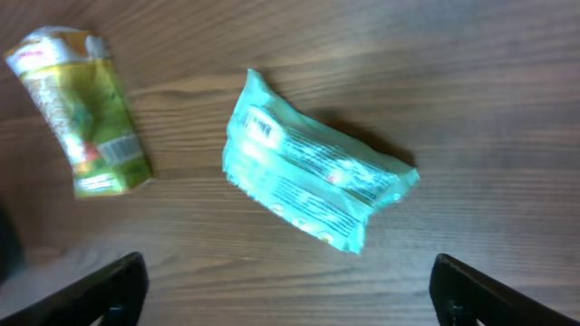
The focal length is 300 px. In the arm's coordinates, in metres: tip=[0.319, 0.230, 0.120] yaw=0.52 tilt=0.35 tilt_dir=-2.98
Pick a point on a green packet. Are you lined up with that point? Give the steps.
Green packet: pixel (306, 170)
Going straight down, the gripper lands at: (336, 177)
Offset right in the picture ≈ -0.018 m
Offset up in the picture ≈ 0.002 m
Picture right, in the arm's axes = (cos(yaw), sin(yaw)) = (cos(0.52), sin(0.52)) = (0.868, 0.497)
Picture up, in the arm's axes = (-sin(yaw), cos(yaw)) = (-0.497, 0.868)
Move = offset right * picture right + offset up * picture up = -0.018 * (0.868, 0.497) + 0.002 * (-0.497, 0.868) = (-0.017, -0.007) m
New position = tip + move = (0.319, 0.230) + (-0.017, -0.007) = (0.302, 0.223) m
Length of the move = sqrt((-0.017)^2 + (-0.007)^2) = 0.018 m
Lined up (within 0.02 m)? 0.018 < 0.02, so yes
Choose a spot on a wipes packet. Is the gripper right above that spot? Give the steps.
Wipes packet: pixel (59, 60)
Going straight down, the gripper lands at: (336, 177)
Offset right in the picture ≈ -0.207 m
Offset up in the picture ≈ 0.068 m
Picture right, in the arm's axes = (cos(yaw), sin(yaw)) = (cos(0.52), sin(0.52)) = (0.868, 0.497)
Picture up, in the arm's axes = (-sin(yaw), cos(yaw)) = (-0.497, 0.868)
Move = offset right * picture right + offset up * picture up = -0.207 * (0.868, 0.497) + 0.068 * (-0.497, 0.868) = (-0.213, -0.044) m
New position = tip + move = (0.319, 0.230) + (-0.213, -0.044) = (0.106, 0.186) m
Length of the move = sqrt((-0.213)^2 + (-0.044)^2) = 0.217 m
Lined up (within 0.02 m)? 0.217 >= 0.02, so no
